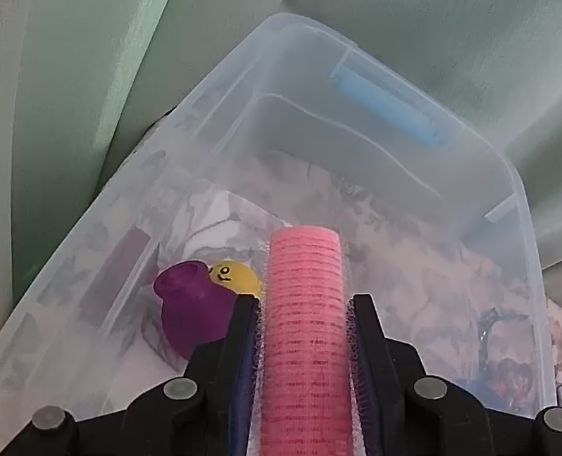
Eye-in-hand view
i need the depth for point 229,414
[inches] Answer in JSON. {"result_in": 3.1}
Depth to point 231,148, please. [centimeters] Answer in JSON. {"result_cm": 35.9}
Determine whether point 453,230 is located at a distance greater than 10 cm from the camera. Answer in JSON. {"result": true}
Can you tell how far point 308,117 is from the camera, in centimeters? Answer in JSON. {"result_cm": 31.5}
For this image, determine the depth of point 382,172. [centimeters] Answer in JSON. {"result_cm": 33.3}
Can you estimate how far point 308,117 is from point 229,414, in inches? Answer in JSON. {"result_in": 10.5}
